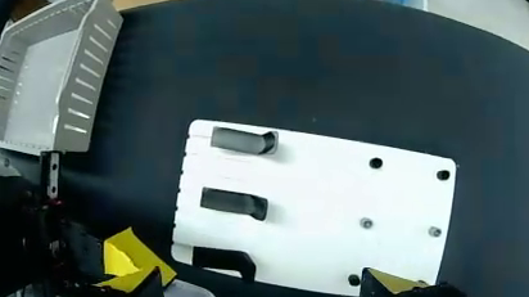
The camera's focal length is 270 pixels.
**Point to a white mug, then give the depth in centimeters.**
not in the image

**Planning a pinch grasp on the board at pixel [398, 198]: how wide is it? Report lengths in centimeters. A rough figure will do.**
16 cm

